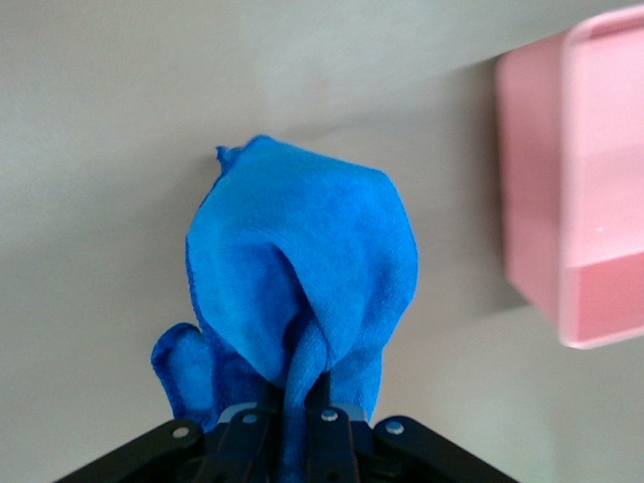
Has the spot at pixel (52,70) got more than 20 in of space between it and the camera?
no

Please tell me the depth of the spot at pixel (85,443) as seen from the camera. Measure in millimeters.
408 mm

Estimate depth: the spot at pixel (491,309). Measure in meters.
0.401 m

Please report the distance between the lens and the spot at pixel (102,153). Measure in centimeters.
30.8 cm

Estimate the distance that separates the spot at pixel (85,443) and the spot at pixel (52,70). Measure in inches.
14.3 in

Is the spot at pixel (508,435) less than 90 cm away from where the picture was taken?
yes

